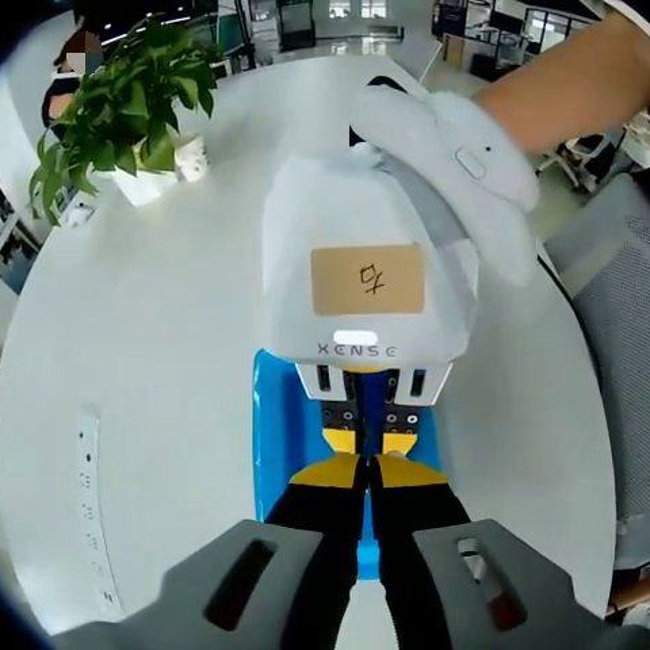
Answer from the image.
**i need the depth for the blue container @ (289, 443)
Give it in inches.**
8 inches

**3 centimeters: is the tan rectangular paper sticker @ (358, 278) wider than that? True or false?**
false

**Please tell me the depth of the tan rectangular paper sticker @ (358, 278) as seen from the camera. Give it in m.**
0.06 meters

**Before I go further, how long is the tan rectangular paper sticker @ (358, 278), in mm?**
24 millimeters

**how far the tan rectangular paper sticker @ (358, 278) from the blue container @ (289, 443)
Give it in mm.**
194 millimeters

